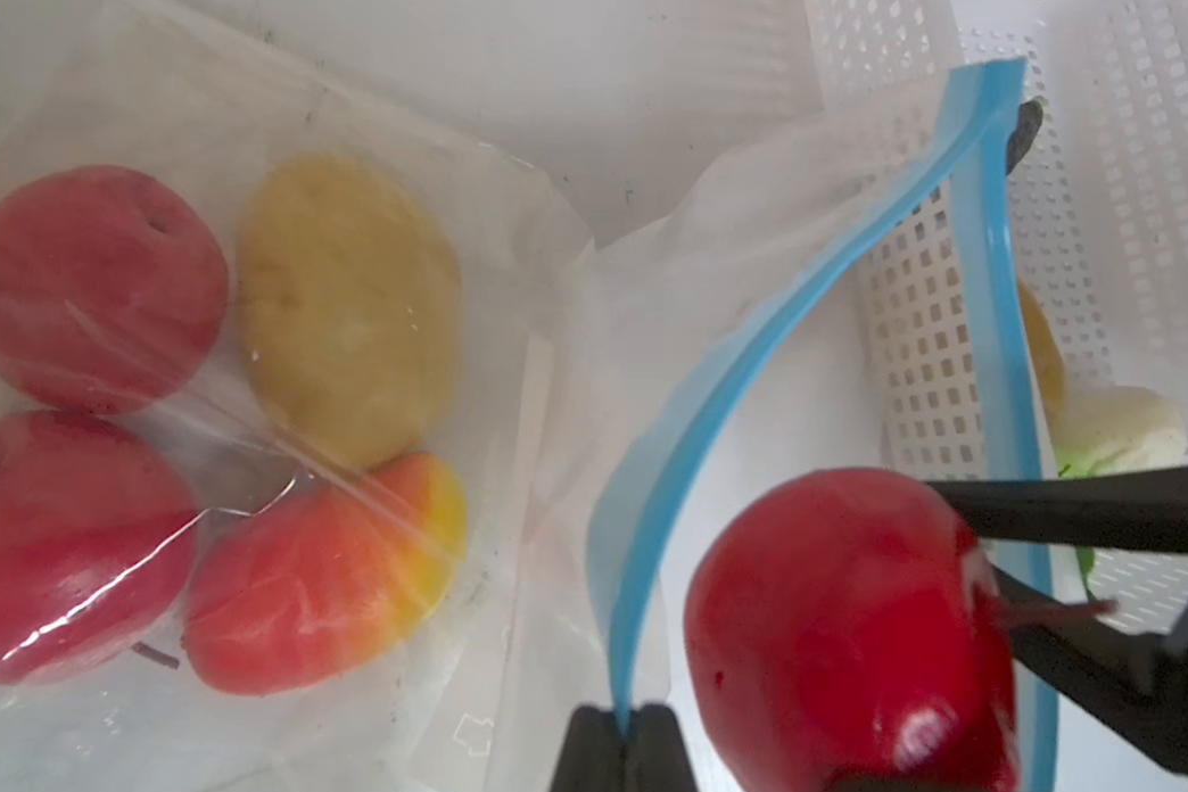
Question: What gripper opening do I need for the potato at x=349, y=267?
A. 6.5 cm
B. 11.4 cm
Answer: A

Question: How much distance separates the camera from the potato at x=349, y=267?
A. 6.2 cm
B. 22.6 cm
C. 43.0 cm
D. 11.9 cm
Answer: B

